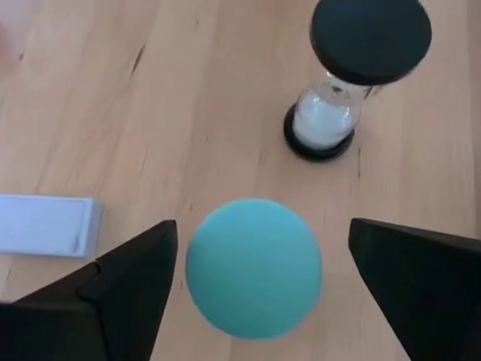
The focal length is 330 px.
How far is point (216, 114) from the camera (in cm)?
22.6
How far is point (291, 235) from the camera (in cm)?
10.5
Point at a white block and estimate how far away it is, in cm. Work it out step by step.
Location: (41, 225)
Edge pixels: (40, 255), (43, 196)
Apparent size = sqrt((43 - 40)**2 + (255 - 196)**2) = 59 px
True size ~ 3.5 cm
Depth = focal length * true size / apparent size = 330 * 3.5 / 59 = 19.6 cm
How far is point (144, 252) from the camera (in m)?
0.080
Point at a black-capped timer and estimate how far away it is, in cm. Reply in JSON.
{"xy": [358, 69], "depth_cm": 12.2}
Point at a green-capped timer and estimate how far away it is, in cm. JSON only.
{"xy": [254, 266], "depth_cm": 10.3}
